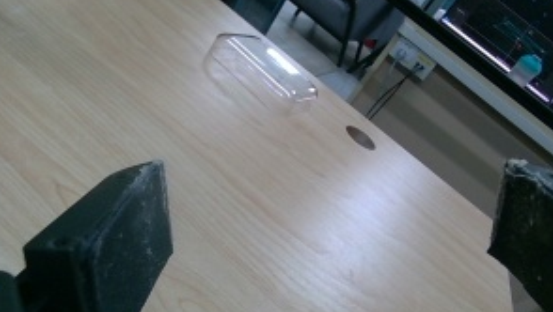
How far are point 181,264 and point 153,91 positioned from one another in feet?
0.604

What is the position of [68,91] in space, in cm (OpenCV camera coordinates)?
(-15.0, -4.7, 31.2)

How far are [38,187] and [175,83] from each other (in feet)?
0.624

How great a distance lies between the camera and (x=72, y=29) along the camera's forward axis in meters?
0.384

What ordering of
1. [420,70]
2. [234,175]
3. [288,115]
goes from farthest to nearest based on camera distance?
1. [420,70]
2. [288,115]
3. [234,175]

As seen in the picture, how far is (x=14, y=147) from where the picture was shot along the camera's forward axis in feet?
0.813

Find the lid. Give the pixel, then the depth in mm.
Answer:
[260, 66], 485 mm

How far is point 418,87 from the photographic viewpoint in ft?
5.144

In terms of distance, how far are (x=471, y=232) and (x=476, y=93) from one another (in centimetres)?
114.5

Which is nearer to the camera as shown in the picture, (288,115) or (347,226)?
(347,226)

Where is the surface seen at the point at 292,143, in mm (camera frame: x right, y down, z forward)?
(18, -13, 429)

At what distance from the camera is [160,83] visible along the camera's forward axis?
1.265 feet

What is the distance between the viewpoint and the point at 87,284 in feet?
0.216

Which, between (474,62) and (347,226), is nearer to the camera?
(347,226)

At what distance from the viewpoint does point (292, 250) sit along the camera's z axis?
298 mm

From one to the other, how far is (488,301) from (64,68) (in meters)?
0.432

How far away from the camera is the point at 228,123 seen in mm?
395

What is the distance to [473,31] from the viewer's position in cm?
165.6
